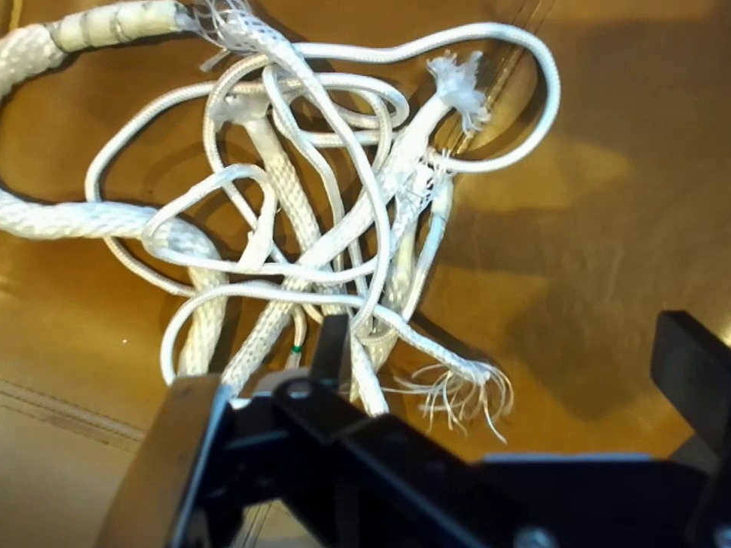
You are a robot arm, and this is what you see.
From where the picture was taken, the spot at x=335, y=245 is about 0.285m away.
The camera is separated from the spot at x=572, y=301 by 0.304m.
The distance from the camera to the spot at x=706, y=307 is 0.294m.
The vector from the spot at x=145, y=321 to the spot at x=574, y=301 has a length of 0.243m.
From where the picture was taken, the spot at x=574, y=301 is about 0.304m away.
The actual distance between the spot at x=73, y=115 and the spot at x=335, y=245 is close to 0.147m.
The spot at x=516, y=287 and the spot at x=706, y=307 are 0.104m apart.
